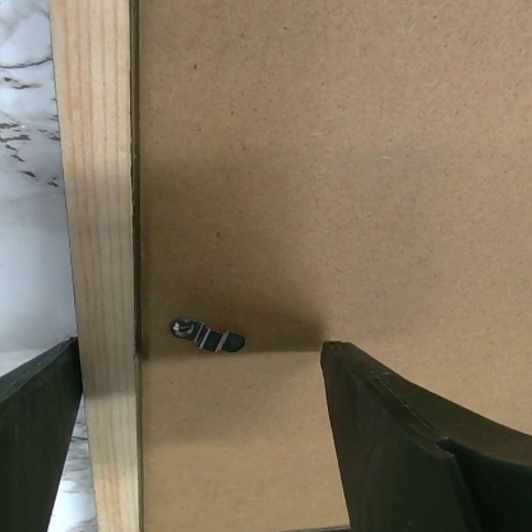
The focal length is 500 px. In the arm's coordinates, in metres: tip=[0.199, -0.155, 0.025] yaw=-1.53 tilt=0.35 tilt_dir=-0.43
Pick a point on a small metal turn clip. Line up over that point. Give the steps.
Small metal turn clip: at (190, 329)
Where the gripper would land: (204, 339)
Gap right in the picture ~ -0.004 m
Gap up in the picture ~ 0.004 m
Picture right, in the arm's axes = (cos(yaw), sin(yaw)) = (cos(-1.53), sin(-1.53)) = (0.041, -0.999)
Picture up, in the arm's axes = (-sin(yaw), cos(yaw)) = (0.999, 0.041)
Move = gap right * picture right + gap up * picture up = -0.004 * (0.041, -0.999) + 0.004 * (0.999, 0.041) = (0.004, 0.004) m
Goal = tip + move = (0.199, -0.155) + (0.004, 0.004) = (0.203, -0.151) m
Length of the move = sqrt(0.004**2 + 0.004**2) = 0.006 m
Lined up before moving (within 0.02 m)? 0.006 < 0.02, so yes
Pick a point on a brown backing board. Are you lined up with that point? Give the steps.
Brown backing board: at (385, 165)
Where the gripper would land: (204, 339)
Gap right in the picture ~ 0.051 m
Gap up in the picture ~ 0.052 m
Picture right, in the arm's axes = (cos(yaw), sin(yaw)) = (cos(-1.53), sin(-1.53)) = (0.041, -0.999)
Picture up, in the arm's axes = (-sin(yaw), cos(yaw)) = (0.999, 0.041)
Move = gap right * picture right + gap up * picture up = 0.051 * (0.041, -0.999) + 0.052 * (0.999, 0.041) = (0.054, -0.049) m
Goal = tip + move = (0.199, -0.155) + (0.054, -0.049) = (0.253, -0.204) m
Length of the move = sqrt(0.054**2 + (-0.049)**2) = 0.073 m
Lined up (within 0.02 m)? 0.073 >= 0.02, so no
